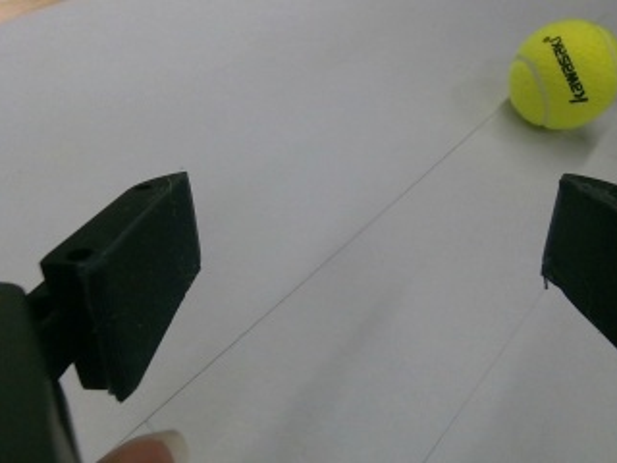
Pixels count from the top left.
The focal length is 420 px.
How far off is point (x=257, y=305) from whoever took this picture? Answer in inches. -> about 7.8 in
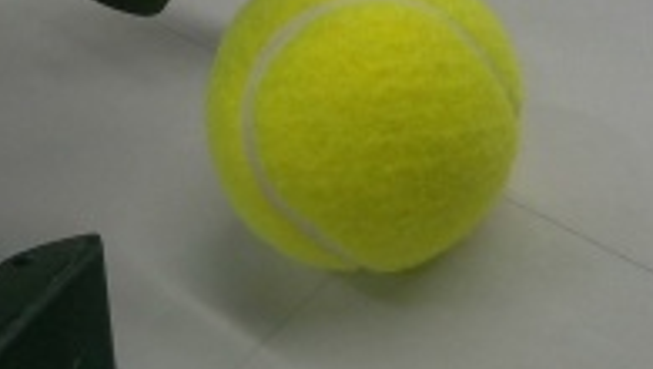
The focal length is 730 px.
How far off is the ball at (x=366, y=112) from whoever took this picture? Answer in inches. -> about 4.9 in
